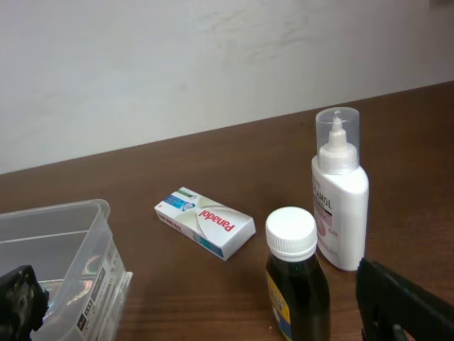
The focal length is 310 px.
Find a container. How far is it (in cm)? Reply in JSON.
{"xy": [297, 284], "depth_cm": 19.3}
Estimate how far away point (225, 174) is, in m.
0.472
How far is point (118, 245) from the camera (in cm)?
39.2
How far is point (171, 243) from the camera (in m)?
0.370
